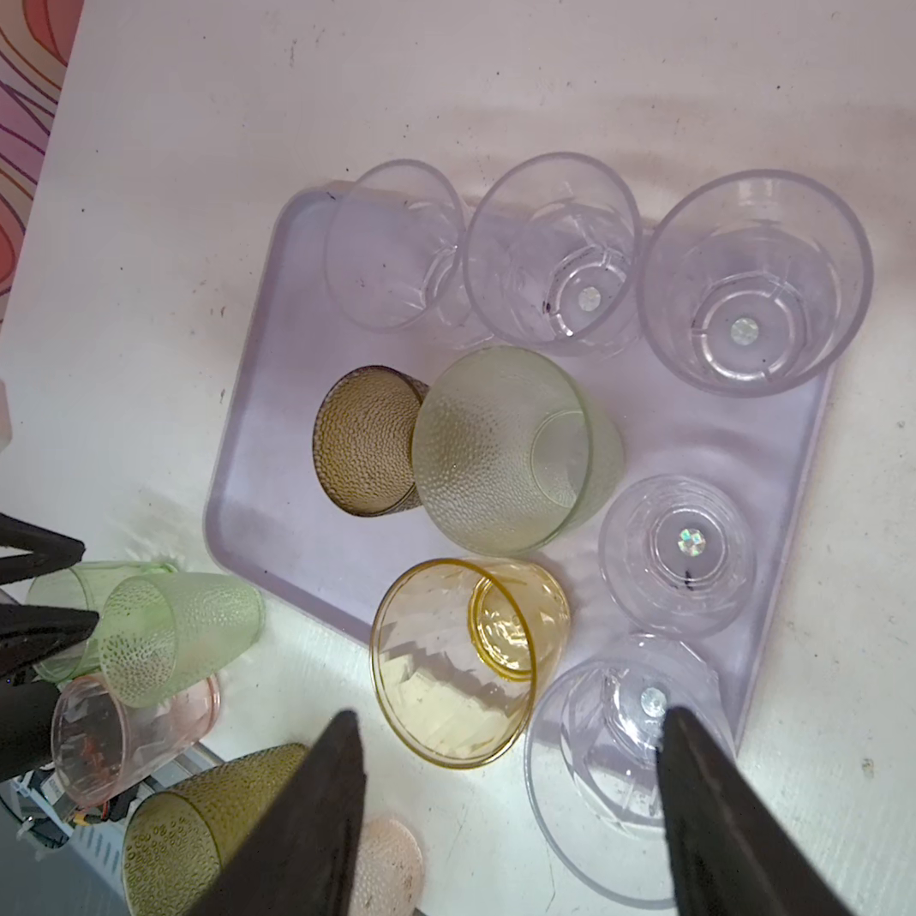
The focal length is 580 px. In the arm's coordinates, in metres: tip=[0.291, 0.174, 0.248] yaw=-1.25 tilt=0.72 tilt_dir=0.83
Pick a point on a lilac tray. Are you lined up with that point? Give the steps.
Lilac tray: pixel (314, 555)
Going straight down, the gripper lands at: (667, 577)
Error right in the image: about -0.238 m
Error up in the image: about 0.004 m
Image right, in the arm's axes = (cos(yaw), sin(yaw)) = (cos(-1.25), sin(-1.25)) = (0.315, -0.949)
Image up, in the arm's axes = (-sin(yaw), cos(yaw)) = (0.949, 0.315)
Move = error right * image right + error up * image up = -0.238 * (0.315, -0.949) + 0.004 * (0.949, 0.315) = (-0.071, 0.227) m
Target = tip + move = (0.291, 0.174) + (-0.071, 0.227) = (0.220, 0.401) m
Length of the move = sqrt((-0.071)^2 + 0.227^2) = 0.238 m
Lined up (within 0.02 m)? 0.238 >= 0.02, so no
